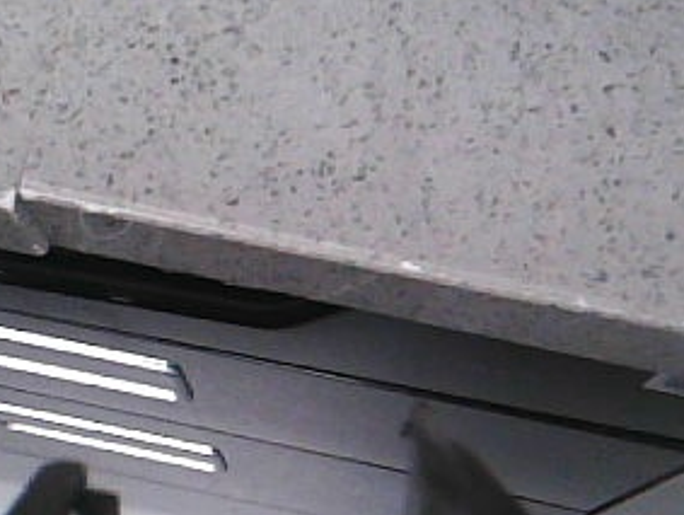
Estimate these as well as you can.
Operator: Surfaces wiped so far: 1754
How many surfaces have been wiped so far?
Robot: So far, 1754 surfaces have been wiped.
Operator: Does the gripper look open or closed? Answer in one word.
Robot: Open
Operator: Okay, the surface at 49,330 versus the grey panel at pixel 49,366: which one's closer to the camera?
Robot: The surface at 49,330
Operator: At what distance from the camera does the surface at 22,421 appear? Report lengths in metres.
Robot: About 0.822 meters
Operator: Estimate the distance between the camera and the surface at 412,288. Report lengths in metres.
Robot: About 0.287 meters
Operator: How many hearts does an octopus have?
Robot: An octopus has three hearts.
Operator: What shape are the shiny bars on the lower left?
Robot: Long, thin and straight
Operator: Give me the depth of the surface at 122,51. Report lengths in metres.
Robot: About 0.295 meters
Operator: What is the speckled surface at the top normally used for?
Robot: A countertop like this is normally used for preparing food or setting things down on.
